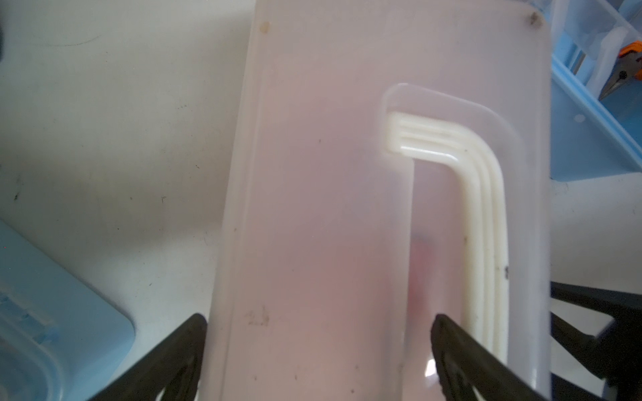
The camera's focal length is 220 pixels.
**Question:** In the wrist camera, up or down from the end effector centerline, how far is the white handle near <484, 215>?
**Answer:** up 0.041 metres

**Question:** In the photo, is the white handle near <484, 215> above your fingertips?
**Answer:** yes

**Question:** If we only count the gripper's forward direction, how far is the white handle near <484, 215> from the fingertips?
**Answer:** 0.017 metres

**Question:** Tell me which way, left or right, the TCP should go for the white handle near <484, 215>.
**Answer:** right

